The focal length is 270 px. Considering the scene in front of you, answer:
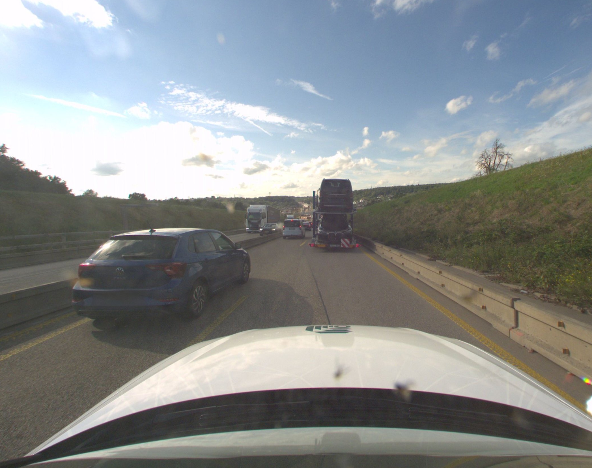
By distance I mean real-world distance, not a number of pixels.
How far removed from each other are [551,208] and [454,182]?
2255 centimetres

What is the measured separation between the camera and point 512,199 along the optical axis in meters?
16.5

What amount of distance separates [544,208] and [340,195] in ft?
33.7

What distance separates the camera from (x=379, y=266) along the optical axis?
915 centimetres

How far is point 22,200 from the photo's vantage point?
54.6m

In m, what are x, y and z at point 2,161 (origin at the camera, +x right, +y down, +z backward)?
(-66.86, -16.65, -70.36)

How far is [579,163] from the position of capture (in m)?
14.9

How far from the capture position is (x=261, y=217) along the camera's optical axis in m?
40.2

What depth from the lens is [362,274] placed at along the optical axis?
25.6ft

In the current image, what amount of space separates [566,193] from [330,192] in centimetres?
1189

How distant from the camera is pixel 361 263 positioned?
993 centimetres

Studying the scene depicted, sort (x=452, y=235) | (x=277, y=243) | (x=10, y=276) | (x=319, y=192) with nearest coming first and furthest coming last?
(x=10, y=276) < (x=452, y=235) < (x=319, y=192) < (x=277, y=243)

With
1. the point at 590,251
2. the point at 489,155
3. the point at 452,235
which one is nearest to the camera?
the point at 590,251

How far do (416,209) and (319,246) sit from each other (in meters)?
22.4

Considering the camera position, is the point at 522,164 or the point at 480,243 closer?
the point at 480,243

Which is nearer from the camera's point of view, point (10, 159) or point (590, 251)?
point (590, 251)

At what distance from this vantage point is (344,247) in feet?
44.3

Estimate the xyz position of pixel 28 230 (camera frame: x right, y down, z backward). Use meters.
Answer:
(-40.19, -0.66, -46.47)

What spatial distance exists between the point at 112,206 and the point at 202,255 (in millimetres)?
84676

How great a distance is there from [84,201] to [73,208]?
7.77 m

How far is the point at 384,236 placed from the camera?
1993cm

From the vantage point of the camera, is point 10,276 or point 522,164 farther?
point 522,164

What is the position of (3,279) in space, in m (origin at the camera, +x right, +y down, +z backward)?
(-8.18, 1.25, -8.80)
